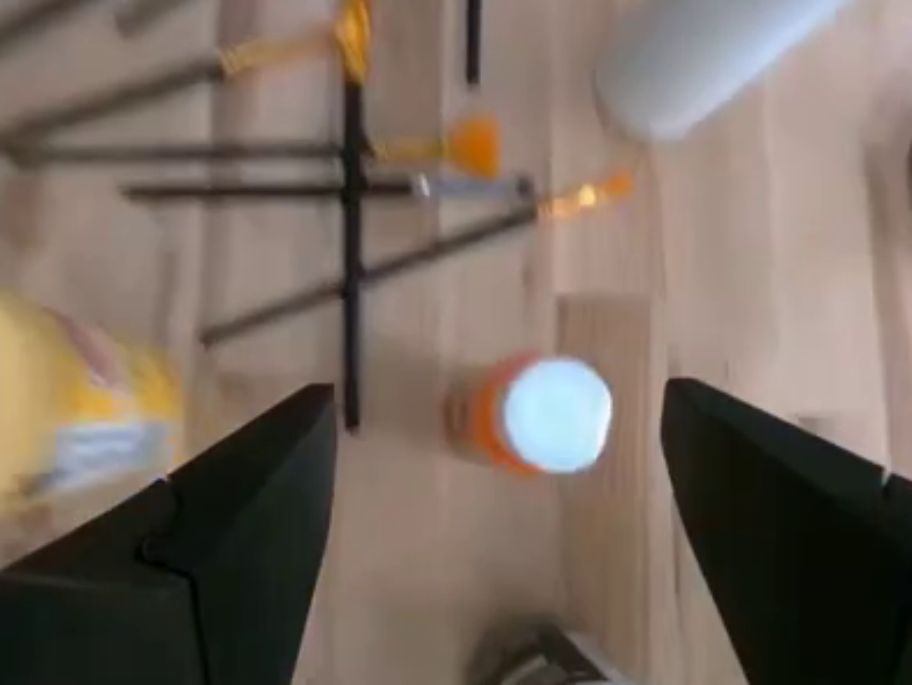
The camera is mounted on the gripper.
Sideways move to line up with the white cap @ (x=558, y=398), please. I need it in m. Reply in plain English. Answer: For the fingers to line up with the white cap @ (x=558, y=398), the hand should shift 0.016 m to the right.
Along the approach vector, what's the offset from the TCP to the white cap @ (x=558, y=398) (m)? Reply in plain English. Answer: Looking down the gripper's axis, the fingertips are behind the white cap @ (x=558, y=398) by 0.062 m.
